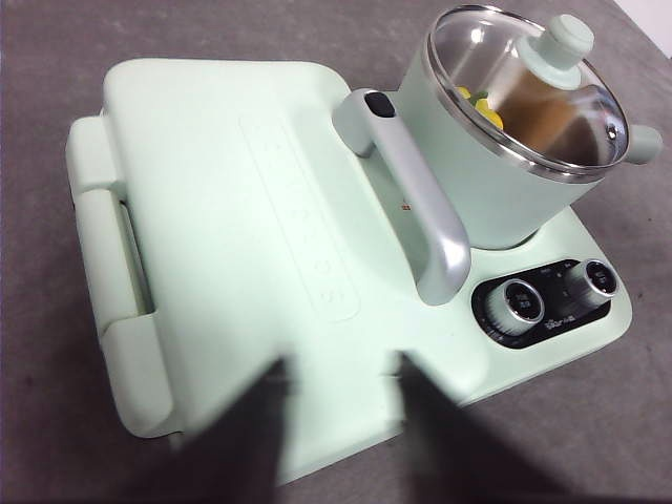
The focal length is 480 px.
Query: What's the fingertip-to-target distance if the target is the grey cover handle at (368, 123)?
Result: I'd put it at 0.193 m.
